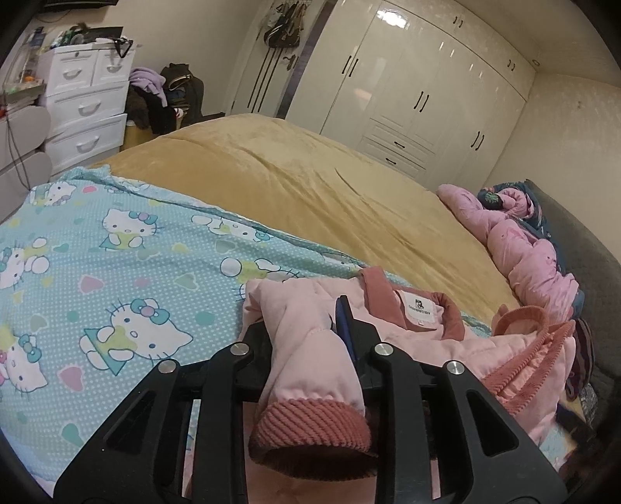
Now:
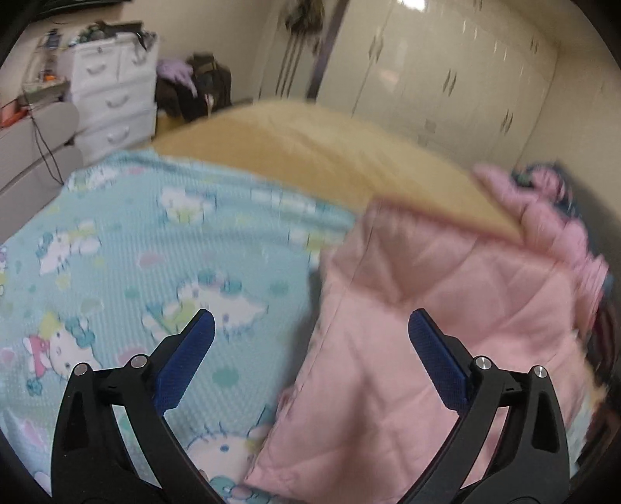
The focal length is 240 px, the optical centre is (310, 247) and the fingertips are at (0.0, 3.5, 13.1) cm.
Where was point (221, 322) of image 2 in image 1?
[148, 350]
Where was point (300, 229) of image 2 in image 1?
[233, 259]
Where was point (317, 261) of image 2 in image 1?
[247, 293]
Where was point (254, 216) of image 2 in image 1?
[190, 243]
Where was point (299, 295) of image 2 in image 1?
[223, 328]
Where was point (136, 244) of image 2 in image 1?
[79, 266]
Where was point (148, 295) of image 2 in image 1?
[86, 318]
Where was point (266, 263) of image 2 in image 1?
[195, 292]
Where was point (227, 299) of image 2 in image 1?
[155, 327]
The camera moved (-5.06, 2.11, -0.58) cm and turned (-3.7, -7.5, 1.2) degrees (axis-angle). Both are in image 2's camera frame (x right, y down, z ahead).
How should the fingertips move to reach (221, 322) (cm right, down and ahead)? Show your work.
Match in image 1: (148, 350)
Lens distortion: too large to triangulate
Depth ≈ 22.3 cm
Right of the camera ≈ -9.0 cm
Down from the camera ≈ 7.7 cm
From the fingertips = (right, down, depth) − fingertips = (-9.0, 7.7, 22.3) − (0.0, 3.5, 13.1) = (-9.0, 4.2, 9.2) cm
Between the fingers? no
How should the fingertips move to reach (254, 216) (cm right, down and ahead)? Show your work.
Match in image 1: (190, 243)
Lens distortion: too large to triangulate
Depth ≈ 34.8 cm
Right of the camera ≈ -8.3 cm
Down from the camera ≈ -4.5 cm
From the fingertips = (right, down, depth) − fingertips = (-8.3, -4.5, 34.8) − (0.0, 3.5, 13.1) = (-8.3, -8.0, 21.7) cm
Between the fingers? no
